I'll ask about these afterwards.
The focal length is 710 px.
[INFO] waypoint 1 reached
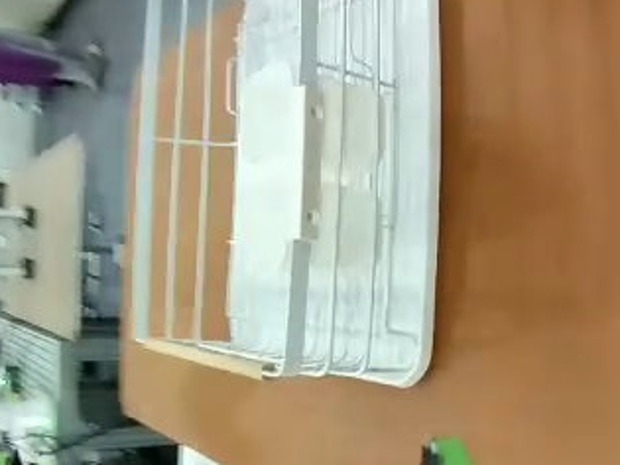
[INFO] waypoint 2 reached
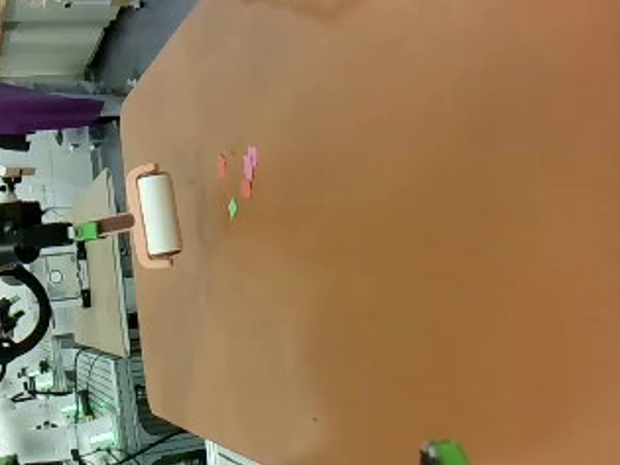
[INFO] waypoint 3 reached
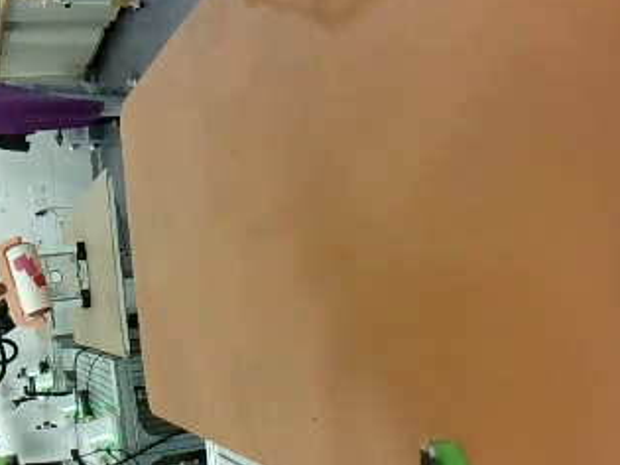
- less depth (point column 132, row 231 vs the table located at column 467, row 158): The table located at column 467, row 158.
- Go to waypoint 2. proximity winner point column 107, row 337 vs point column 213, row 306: Point column 213, row 306.
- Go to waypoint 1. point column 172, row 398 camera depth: 1034 mm.
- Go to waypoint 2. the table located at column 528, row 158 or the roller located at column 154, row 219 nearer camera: The table.
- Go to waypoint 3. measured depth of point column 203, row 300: 1045 mm.
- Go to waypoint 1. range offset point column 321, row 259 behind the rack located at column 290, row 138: 111 mm.
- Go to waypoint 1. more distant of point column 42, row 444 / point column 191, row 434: Point column 42, row 444.
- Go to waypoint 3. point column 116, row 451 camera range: 2174 mm.
